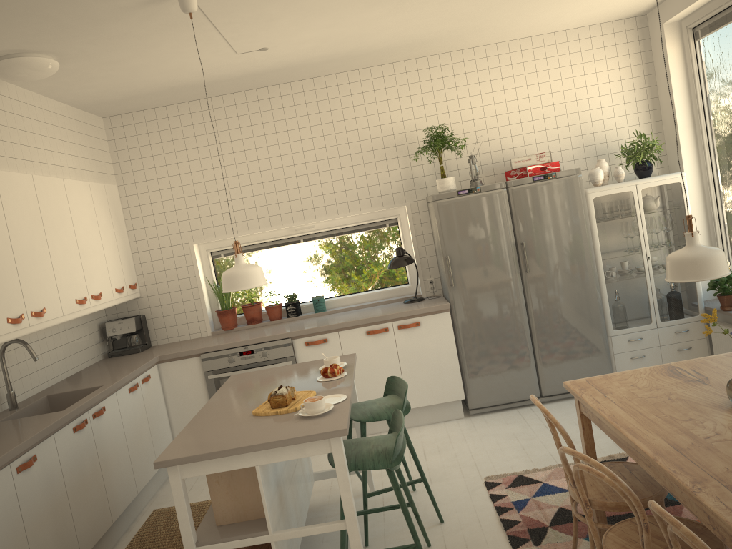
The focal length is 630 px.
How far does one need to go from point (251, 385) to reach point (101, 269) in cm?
188

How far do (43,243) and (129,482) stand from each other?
162cm

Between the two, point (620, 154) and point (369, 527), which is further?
point (620, 154)

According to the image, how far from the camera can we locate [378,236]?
5.53 meters

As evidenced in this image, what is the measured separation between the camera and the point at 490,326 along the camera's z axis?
16.0 ft

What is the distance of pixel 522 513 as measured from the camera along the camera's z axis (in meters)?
3.31

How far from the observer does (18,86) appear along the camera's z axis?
4.05 m

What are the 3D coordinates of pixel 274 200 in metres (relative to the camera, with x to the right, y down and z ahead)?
(-0.77, -0.58, 5.34)

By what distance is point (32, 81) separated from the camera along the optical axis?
3999 millimetres

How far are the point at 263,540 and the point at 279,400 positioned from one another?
603 mm

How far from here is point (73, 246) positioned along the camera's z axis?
4363mm

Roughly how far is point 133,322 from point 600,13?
4.45m

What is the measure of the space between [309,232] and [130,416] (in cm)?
211

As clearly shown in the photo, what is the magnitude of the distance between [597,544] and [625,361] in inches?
120

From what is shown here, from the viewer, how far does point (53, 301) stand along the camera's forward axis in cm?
397

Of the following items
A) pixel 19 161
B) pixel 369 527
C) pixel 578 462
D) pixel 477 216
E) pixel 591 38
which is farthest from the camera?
pixel 591 38

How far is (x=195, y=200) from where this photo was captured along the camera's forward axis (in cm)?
535

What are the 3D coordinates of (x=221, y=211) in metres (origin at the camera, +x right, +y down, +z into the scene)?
(-1.22, -0.49, 5.35)

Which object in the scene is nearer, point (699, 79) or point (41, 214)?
point (41, 214)

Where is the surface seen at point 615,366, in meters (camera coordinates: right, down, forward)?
(1.96, 0.76, 4.96)

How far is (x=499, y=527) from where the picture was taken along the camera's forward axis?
127 inches

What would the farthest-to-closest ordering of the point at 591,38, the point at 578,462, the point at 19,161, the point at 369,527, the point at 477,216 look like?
1. the point at 591,38
2. the point at 477,216
3. the point at 19,161
4. the point at 369,527
5. the point at 578,462

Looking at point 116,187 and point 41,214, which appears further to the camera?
point 116,187
